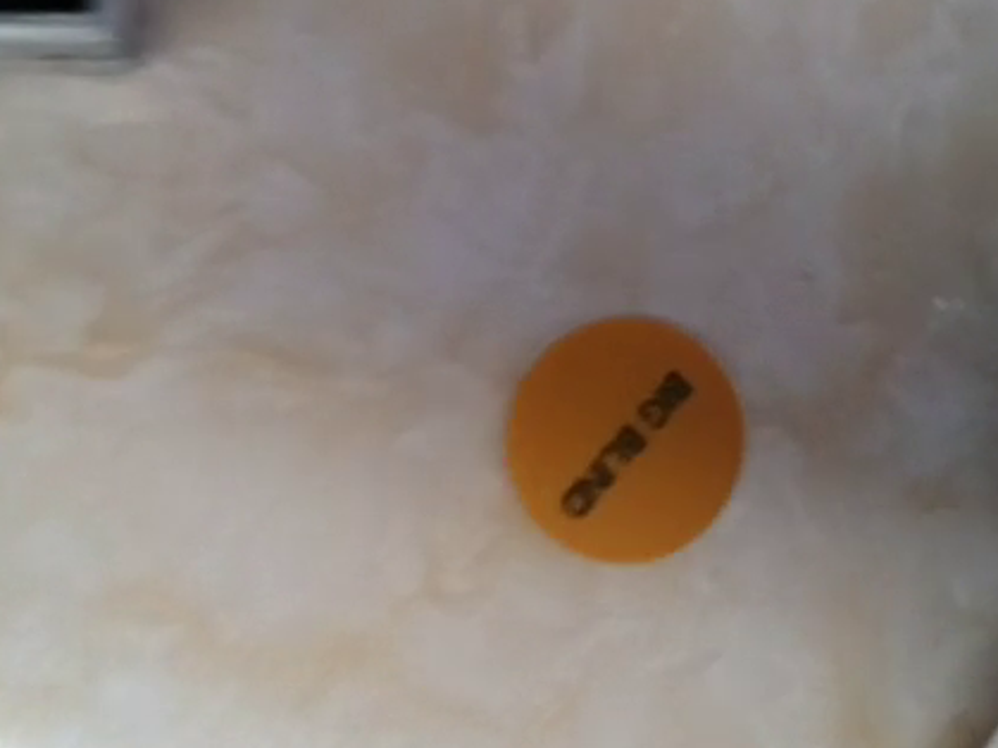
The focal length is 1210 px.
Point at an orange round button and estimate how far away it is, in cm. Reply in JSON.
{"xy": [625, 437], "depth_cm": 23.6}
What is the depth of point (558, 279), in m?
0.239
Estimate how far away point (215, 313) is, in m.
0.228
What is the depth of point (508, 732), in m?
0.230
